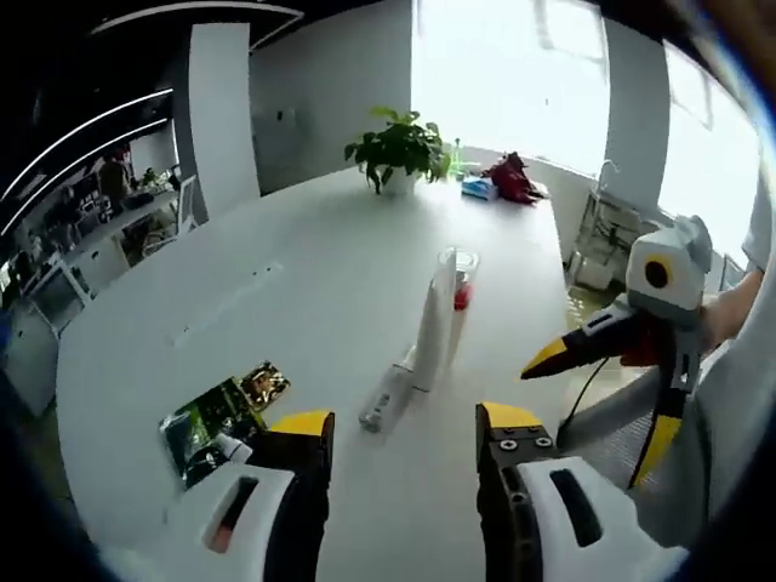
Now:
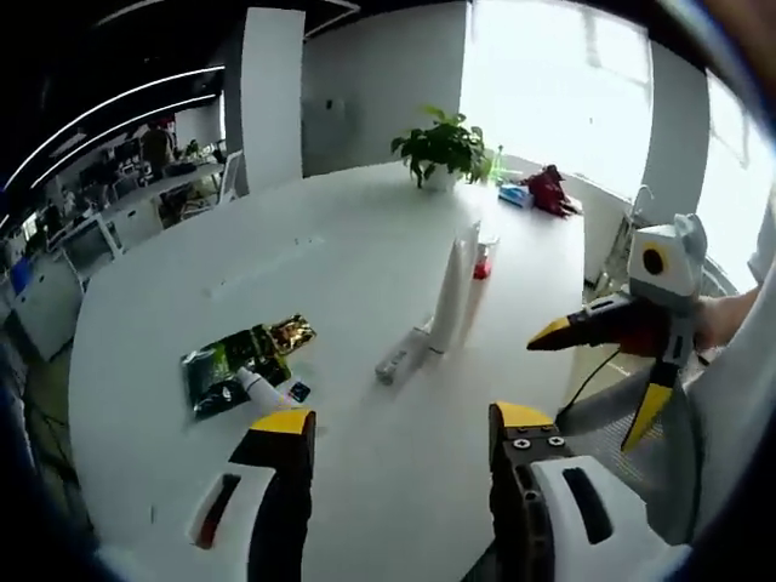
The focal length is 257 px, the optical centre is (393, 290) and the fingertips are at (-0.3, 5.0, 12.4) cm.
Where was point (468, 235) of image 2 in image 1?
[446, 267]
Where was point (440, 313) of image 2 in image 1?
[421, 348]
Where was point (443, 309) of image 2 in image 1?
[424, 344]
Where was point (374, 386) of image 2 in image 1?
[359, 436]
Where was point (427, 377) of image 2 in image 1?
[413, 417]
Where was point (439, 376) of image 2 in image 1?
[426, 415]
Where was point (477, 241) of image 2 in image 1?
[455, 270]
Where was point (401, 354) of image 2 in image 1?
[384, 399]
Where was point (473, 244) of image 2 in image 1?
[451, 274]
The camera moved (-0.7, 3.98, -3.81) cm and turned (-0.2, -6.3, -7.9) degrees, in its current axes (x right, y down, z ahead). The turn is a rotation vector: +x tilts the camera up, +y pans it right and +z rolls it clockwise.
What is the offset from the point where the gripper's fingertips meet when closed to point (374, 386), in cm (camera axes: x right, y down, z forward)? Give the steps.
Match in image 1: (359, 436)
Lens distortion: too large to triangulate
Depth ≈ 29.7 cm
Right of the camera ≈ -2.3 cm
Down from the camera ≈ 11.6 cm
From the fingertips = (right, down, depth) − fingertips = (-2.3, 11.6, 29.7) − (-0.3, 5.0, 12.4) = (-2.0, 6.6, 17.3) cm
Between the fingers? no
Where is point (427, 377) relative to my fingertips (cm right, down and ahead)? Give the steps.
Match in image 1: (413, 417)
Lens distortion: too large to triangulate
Depth ≈ 31.0 cm
Right of the camera ≈ 4.3 cm
Down from the camera ≈ 11.0 cm
From the fingertips = (right, down, depth) − fingertips = (4.3, 11.0, 31.0) − (-0.3, 5.0, 12.4) = (4.6, 6.0, 18.6) cm
Between the fingers? no
